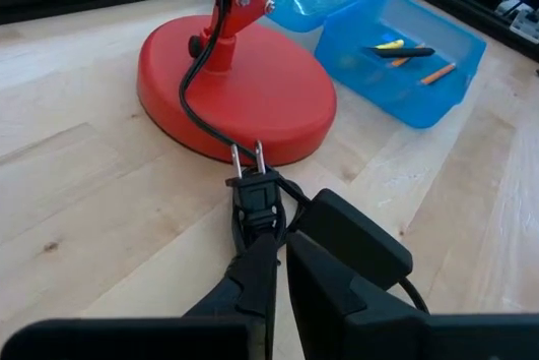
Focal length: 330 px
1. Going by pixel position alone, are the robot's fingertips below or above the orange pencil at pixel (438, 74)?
Below.
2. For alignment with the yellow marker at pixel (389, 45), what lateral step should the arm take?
Right: 14.5 centimetres.
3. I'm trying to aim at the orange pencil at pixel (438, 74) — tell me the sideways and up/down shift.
Right: 20.1 centimetres / up: 4.8 centimetres.
